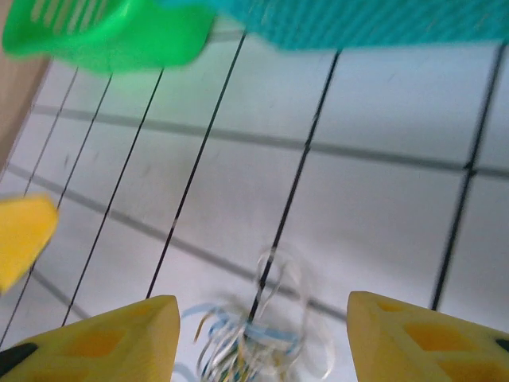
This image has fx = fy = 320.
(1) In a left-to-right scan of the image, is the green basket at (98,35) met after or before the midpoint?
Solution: Before
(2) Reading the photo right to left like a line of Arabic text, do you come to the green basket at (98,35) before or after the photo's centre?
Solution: After
